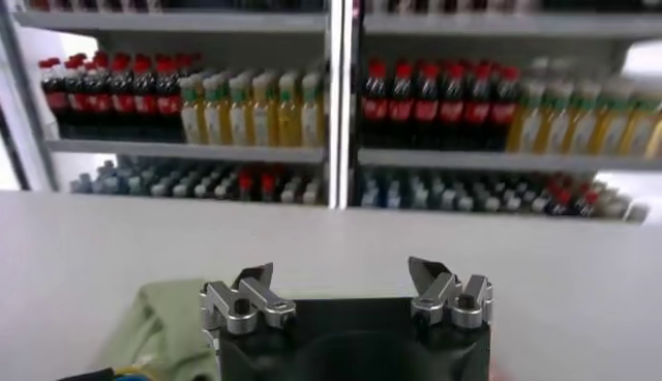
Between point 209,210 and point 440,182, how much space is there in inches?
33.67

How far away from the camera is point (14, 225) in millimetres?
433

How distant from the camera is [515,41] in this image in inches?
46.42

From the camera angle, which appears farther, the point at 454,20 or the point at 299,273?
the point at 454,20

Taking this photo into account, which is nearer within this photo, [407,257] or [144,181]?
[407,257]

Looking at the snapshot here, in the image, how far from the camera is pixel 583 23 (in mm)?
836

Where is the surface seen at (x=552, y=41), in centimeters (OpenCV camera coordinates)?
(76.8, -52.7, 118.0)

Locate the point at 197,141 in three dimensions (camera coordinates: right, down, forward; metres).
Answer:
(-0.426, -0.156, 1.046)

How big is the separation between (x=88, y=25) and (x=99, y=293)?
0.972 metres

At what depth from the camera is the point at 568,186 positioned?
1.080 meters

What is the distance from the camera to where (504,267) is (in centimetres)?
37.5

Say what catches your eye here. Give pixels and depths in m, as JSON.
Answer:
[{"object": "green shirt", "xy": [156, 327], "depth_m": 0.292}]

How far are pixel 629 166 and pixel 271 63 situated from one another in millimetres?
1190

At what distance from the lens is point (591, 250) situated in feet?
1.352

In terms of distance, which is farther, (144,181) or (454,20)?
(144,181)

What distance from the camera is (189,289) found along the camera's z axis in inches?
13.00

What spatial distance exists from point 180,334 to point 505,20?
0.980m

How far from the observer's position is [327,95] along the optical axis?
854 mm
